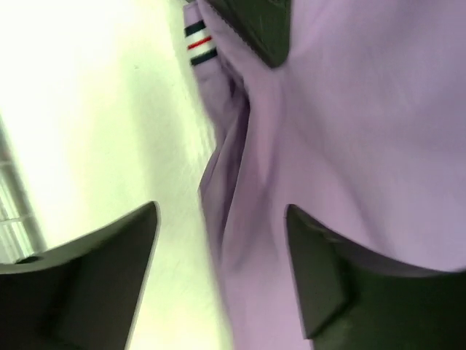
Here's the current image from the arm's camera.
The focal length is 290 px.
Compared with the fingertips, the small striped tag located at [201, 47] sits off to the side by 15 mm to the left.
Measured at the fingertips, my distance to the purple fabric located at [350, 133] is 98 mm.
In the gripper's forward direction, the gap from the tips to the small striped tag located at [201, 47] measures 102 mm.
